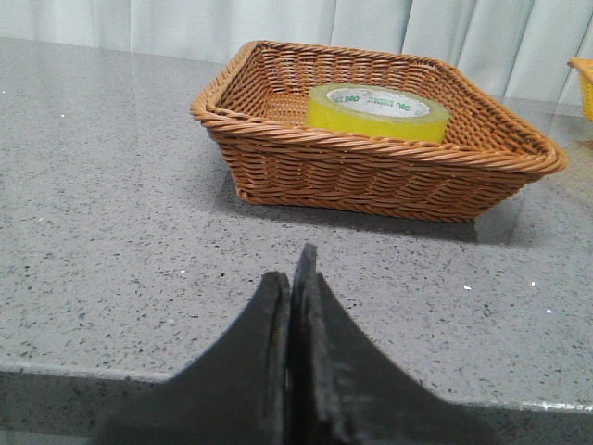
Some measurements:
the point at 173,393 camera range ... 0.064 meters
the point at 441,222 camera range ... 0.328 meters
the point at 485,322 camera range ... 0.235 meters
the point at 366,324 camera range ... 0.222 meters
